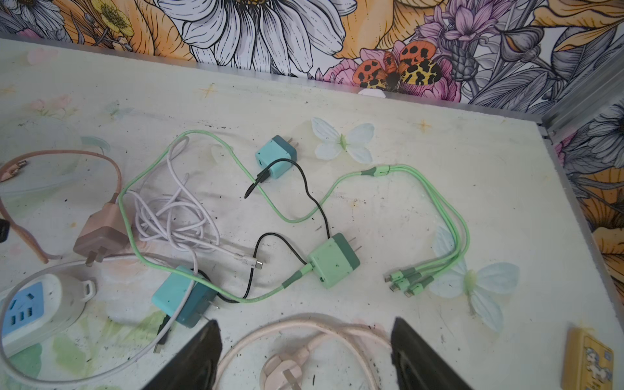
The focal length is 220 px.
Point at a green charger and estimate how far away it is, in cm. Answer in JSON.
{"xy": [334, 260], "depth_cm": 23.4}
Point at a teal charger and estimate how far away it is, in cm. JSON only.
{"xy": [167, 297], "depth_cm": 21.2}
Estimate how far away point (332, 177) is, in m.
0.315
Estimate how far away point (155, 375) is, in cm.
20.9
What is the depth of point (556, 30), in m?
0.317
